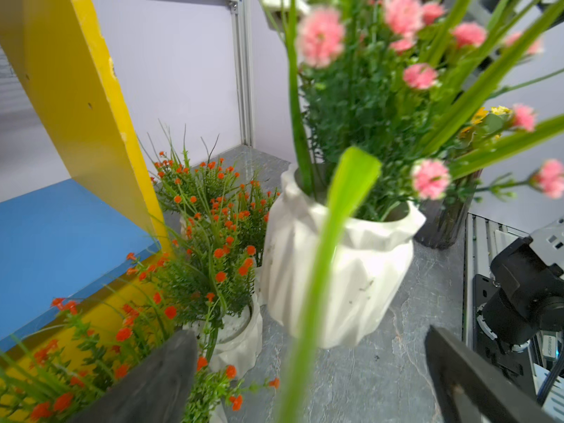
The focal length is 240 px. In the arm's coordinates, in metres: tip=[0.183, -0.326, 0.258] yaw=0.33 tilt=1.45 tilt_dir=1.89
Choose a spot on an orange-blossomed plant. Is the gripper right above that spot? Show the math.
Orange-blossomed plant: at (44, 392)
Spot straight below the gripper: below the image
Error right in the image ~ -0.152 m
Error up in the image ~ 0.010 m
Image right, in the arm's axes = (cos(yaw), sin(yaw)) = (cos(0.33), sin(0.33)) = (0.946, 0.324)
Image up, in the arm's axes = (-sin(yaw), cos(yaw)) = (-0.324, 0.946)
Move = error right * image right + error up * image up = -0.152 * (0.946, 0.324) + 0.010 * (-0.324, 0.946) = (-0.147, -0.040) m
Target = tip + move = (0.183, -0.326) + (-0.147, -0.040) = (0.036, -0.366) m
Distance to move = sqrt((-0.147)**2 + (-0.040)**2) = 0.152 m
Lined up (within 0.02 m)? 0.152 >= 0.02, so no
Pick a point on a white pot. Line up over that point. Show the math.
White pot: at (375, 249)
Spot straight below the gripper: below the image
Error right in the image ~ 0.033 m
Error up in the image ~ 0.035 m
Image right, in the arm's axes = (cos(yaw), sin(yaw)) = (cos(0.33), sin(0.33)) = (0.946, 0.324)
Image up, in the arm's axes = (-sin(yaw), cos(yaw)) = (-0.324, 0.946)
Move = error right * image right + error up * image up = 0.033 * (0.946, 0.324) + 0.035 * (-0.324, 0.946) = (0.020, 0.044) m
Target = tip + move = (0.183, -0.326) + (0.020, 0.044) = (0.203, -0.282) m
Distance to move = sqrt(0.020**2 + 0.044**2) = 0.048 m
Already lined up (within 0.02 m)? 0.048 >= 0.02, so no
